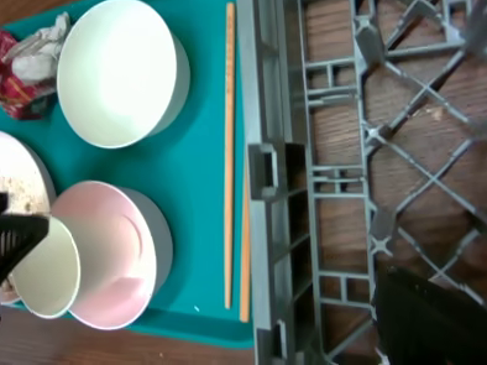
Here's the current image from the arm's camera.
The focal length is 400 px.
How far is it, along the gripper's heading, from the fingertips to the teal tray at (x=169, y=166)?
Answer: Roughly 0.236 metres.
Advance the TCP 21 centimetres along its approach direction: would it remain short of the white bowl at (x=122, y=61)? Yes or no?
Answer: Yes.
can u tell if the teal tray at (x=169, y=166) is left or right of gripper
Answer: Going by the photo, left.
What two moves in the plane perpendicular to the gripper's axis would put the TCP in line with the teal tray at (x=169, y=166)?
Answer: Go 0.016 metres to the left and 0.094 metres down.
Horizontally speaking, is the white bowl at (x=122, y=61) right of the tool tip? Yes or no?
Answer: No.
